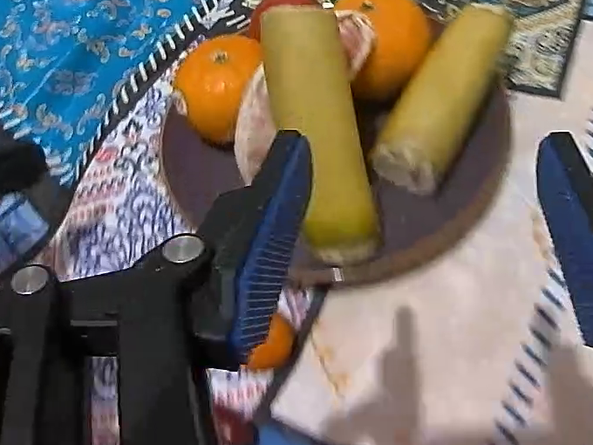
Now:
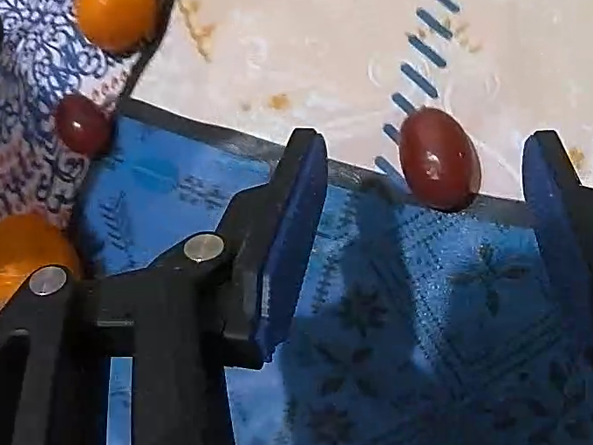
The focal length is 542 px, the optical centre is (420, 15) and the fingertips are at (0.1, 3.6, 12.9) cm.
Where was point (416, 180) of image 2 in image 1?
out of view
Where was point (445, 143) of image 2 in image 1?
out of view
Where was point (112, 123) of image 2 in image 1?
[253, 429]
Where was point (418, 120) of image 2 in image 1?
out of view
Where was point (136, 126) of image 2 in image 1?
[278, 439]
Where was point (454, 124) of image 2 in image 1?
out of view
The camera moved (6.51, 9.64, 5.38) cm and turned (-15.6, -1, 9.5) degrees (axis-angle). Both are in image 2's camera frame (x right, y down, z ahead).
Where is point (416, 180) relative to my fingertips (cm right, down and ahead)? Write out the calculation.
Same point in image 1: out of view, so can't triangulate
Depth ≈ 13.8 cm
Right of the camera = (x - centre x) × depth / focal length = (416 - 420) × 13.8 / 542 = -0.1 cm
Down from the camera = (y - centre y) × depth / focal length = (180 - 15) × 13.8 / 542 = 4.2 cm
From the fingertips = (right, down, depth) - fingertips = (-0.1, 4.2, 13.8) - (0.1, 3.6, 12.9) = (-0.2, 0.6, 0.9) cm
Between the fingers? maybe
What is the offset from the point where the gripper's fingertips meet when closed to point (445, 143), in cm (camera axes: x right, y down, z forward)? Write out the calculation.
Same point in image 1: out of view, so can't triangulate
Depth ≈ 13.8 cm
Right of the camera = (x - centre x) × depth / focal length = (445 - 420) × 13.8 / 542 = 0.6 cm
Down from the camera = (y - centre y) × depth / focal length = (143 - 15) × 13.8 / 542 = 3.3 cm
From the fingertips = (right, down, depth) - fingertips = (0.6, 3.3, 13.8) - (0.1, 3.6, 12.9) = (0.5, -0.3, 0.9) cm
Between the fingers? maybe
